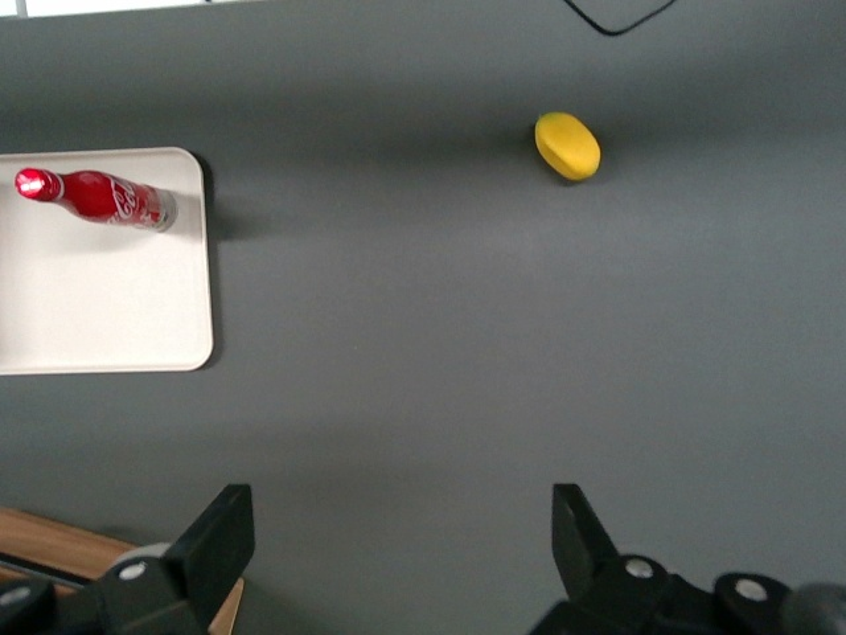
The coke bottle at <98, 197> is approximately 5 centimeters in width.
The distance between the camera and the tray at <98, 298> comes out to 63 centimeters.
